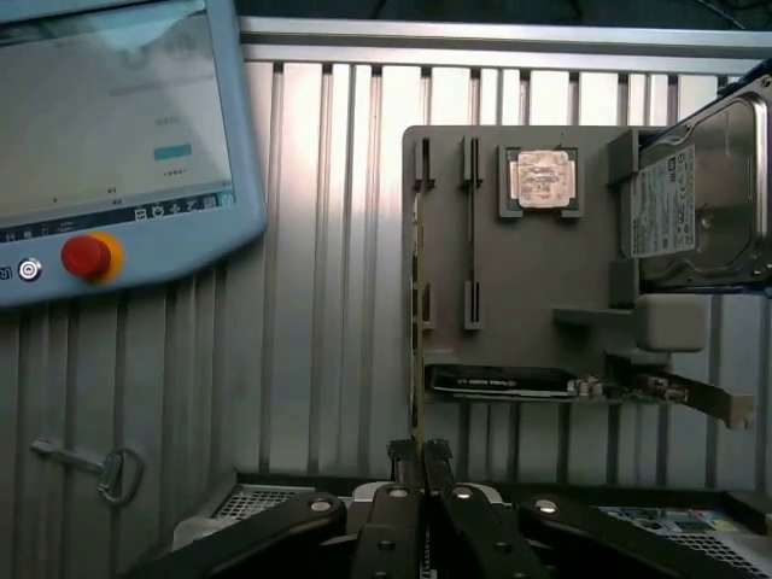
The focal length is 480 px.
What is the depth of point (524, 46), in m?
0.385
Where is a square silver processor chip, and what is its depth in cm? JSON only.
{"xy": [543, 175], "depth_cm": 35.7}
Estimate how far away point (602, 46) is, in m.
0.380
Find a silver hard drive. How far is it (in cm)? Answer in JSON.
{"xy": [695, 202], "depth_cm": 27.3}
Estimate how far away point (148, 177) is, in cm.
34.8
